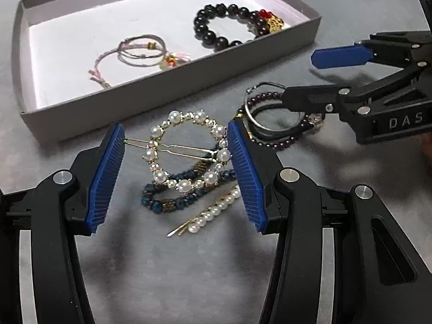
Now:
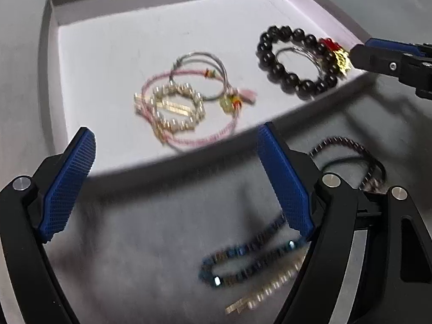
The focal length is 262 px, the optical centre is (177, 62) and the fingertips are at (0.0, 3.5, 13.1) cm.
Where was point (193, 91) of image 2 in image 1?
[137, 60]
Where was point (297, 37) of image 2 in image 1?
[232, 12]
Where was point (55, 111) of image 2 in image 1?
[27, 86]
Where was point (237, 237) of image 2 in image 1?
[175, 169]
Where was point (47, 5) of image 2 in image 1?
[18, 8]
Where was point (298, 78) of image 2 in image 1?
[227, 40]
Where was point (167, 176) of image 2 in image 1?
[112, 121]
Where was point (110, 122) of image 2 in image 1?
[69, 86]
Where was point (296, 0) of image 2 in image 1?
out of view
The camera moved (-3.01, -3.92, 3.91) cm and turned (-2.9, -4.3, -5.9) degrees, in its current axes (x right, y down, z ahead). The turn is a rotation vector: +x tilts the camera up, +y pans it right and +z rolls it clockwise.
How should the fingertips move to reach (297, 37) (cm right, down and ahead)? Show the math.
Match in image 1: (232, 12)
Lens distortion: too large to triangulate
Estimated depth ≈ 24.5 cm
Right of the camera ≈ 12.2 cm
Down from the camera ≈ -2.5 cm
Offset = (right, down, depth) - fingertips = (12.2, -2.5, 24.5) - (0.0, 3.5, 13.1) = (12.2, -6.0, 11.4) cm
Would the fingertips close on that exact spot? no
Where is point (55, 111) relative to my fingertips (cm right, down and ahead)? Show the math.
Match in image 1: (27, 86)
Lens distortion: too large to triangulate
Estimated depth ≈ 15.5 cm
Right of the camera ≈ -7.9 cm
Down from the camera ≈ 3.2 cm
Offset = (right, down, depth) - fingertips = (-7.9, 3.2, 15.5) - (0.0, 3.5, 13.1) = (-7.9, -0.3, 2.4) cm
Would the fingertips close on that exact spot? no
